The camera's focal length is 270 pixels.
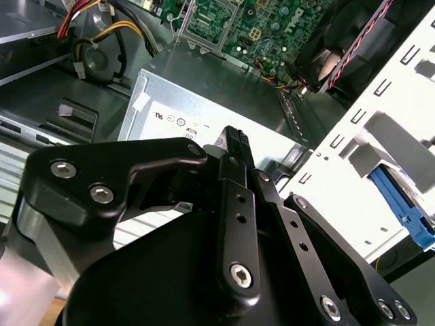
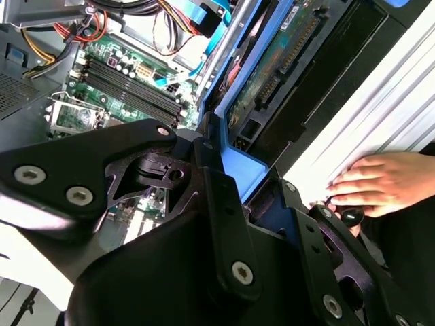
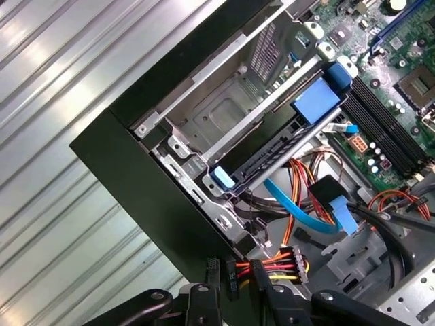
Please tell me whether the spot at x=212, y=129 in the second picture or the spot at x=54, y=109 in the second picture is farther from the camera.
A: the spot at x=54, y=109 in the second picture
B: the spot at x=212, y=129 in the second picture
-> A
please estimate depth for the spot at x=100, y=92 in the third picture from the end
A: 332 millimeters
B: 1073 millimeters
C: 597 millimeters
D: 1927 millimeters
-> A
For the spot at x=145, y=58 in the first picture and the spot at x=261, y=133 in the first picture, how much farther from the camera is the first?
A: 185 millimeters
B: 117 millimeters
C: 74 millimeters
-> B
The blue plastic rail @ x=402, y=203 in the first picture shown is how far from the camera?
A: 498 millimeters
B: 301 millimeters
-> B
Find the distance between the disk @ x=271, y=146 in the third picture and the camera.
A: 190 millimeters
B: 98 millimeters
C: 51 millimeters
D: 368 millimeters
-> A
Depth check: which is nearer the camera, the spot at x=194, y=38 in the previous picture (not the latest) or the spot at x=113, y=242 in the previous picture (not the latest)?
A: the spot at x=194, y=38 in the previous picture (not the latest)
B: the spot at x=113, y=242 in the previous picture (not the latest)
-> A
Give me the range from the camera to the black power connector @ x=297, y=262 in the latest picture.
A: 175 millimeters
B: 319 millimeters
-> A
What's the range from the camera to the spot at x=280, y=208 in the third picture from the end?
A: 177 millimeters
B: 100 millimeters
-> B
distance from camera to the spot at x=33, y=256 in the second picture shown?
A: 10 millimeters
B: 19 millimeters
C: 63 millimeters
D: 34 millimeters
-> C
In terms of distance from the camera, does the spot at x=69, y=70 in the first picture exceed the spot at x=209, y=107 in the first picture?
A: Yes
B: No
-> A
